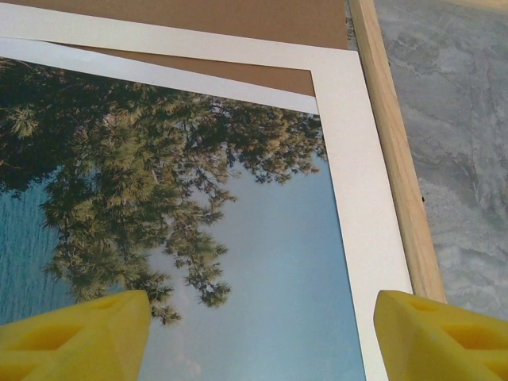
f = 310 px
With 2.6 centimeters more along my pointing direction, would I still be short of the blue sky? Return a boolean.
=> true
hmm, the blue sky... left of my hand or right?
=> right
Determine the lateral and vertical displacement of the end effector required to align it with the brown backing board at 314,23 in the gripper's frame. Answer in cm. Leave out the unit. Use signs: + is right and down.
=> [4.6, -8.7]
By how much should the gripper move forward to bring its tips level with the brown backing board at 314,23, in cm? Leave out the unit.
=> 24.0
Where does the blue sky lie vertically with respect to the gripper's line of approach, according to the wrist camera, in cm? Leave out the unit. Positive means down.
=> 8.3
